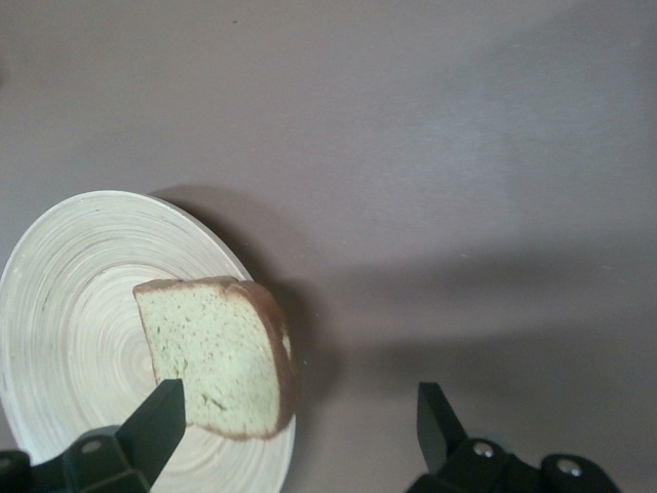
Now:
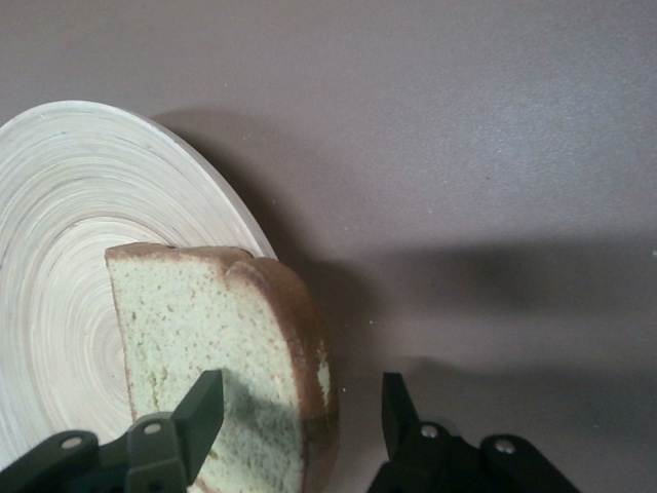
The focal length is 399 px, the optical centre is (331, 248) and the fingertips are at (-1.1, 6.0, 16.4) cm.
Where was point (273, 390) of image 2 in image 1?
[258, 354]
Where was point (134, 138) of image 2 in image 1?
[152, 212]
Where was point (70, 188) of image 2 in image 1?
[99, 246]
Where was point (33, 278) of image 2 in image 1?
[69, 315]
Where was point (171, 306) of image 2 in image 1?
[188, 317]
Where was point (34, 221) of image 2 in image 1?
[70, 272]
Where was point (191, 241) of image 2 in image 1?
[194, 275]
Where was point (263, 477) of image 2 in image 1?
[257, 409]
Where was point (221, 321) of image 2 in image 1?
[224, 321]
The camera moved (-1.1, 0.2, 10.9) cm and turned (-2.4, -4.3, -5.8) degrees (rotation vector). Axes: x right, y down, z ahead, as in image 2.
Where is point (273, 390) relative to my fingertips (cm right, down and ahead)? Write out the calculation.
Match in image 1: (258, 354)
Lens distortion: small
Corrected for the turn = (258, 354) rotated by (2.4, 4.3, 5.8) degrees = (280, 329)
Parallax in y = 329 − 390 = -61 px
Pixels from centre = 329 − 248 = 81 px
Depth = (focal length × move down − pixels from centre × move ahead) ÷ parallax = (399 × 0.2 − 81 × 10.9) ÷ (-61) = (79.8 − 882.9) ÷ (-61) = -803.1 ÷ (-61) = 13.2 cm
Right of the camera = (x − centre x) × depth ÷ focal length = (273 − 331) × 13.2 ÷ 399 = -1.9 cm
Down from the camera = (y − centre y) × depth ÷ focal length = (390 − 248) × 13.2 ÷ 399 = 4.7 cm
From the fingertips = (right, down, depth) − fingertips = (-1.9, 4.7, 13.2) − (-1.1, 6.0, 16.4) = (-0.8, -1.3, -3.2) cm
Between the fingers? maybe
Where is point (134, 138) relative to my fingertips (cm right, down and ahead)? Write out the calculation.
Match in image 1: (152, 212)
Lens distortion: small
Corrected for the turn = (152, 212) rotated by (2.4, 4.3, 5.8) degrees = (191, 180)
Parallax in x = 191 − 134 = 57 px
Pixels from centre = 191 − 331 = -140 px
Depth = (focal length × move right − pixels from centre × move ahead) ÷ parallax = (399 × (-1.1) − (-140) × 10.9) ÷ 57 = (-438.9 − (-1526)) ÷ 57 = 1087.1 ÷ 57 = 19.1 cm
Right of the camera = (x − centre x) × depth ÷ focal length = (134 − 331) × 19.1 ÷ 399 = -9.4 cm
Down from the camera = (y − centre y) × depth ÷ focal length = (138 − 248) × 19.1 ÷ 399 = -5.3 cm
From the fingertips = (right, down, depth) − fingertips = (-9.4, -5.3, 19.1) − (-1.1, 6.0, 16.4) = (-8.3, -11.3, 2.7) cm
Between the fingers? no
